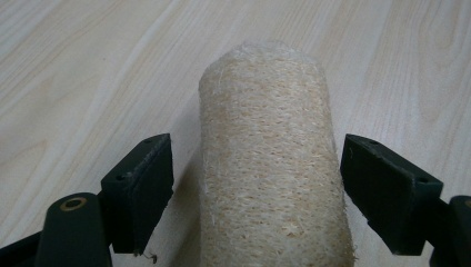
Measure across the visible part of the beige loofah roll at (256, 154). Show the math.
Actual size: about 4.1 cm
Edges: (203, 155), (334, 154)
Size in the image = sqrt((334 - 203)^2 + (155 - 154)^2) = 131 px
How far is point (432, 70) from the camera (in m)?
0.13
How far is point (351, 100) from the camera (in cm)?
12.7
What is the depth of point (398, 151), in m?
0.12
